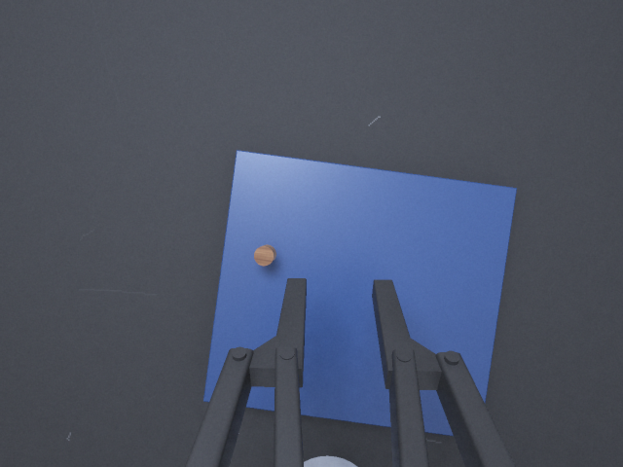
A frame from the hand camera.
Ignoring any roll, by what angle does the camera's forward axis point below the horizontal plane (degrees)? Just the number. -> 89
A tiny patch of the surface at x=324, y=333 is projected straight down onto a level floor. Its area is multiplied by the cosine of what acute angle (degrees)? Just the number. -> 0
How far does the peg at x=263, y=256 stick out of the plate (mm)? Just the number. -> 14
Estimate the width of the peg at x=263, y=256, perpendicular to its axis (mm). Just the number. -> 10
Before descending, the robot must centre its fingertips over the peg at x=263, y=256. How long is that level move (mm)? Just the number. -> 36
